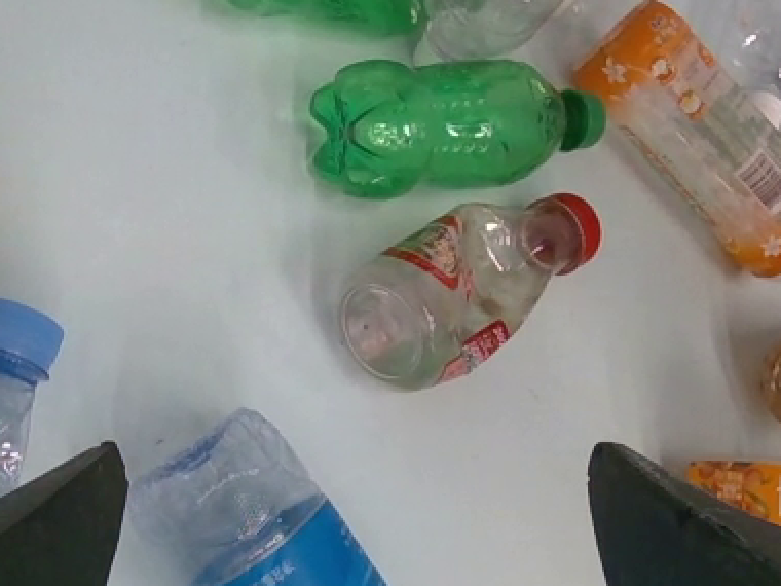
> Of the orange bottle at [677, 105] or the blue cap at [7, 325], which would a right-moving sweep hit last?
The orange bottle
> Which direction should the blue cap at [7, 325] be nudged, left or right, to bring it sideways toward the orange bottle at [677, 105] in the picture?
Right
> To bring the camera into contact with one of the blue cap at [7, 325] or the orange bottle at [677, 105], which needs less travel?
The blue cap
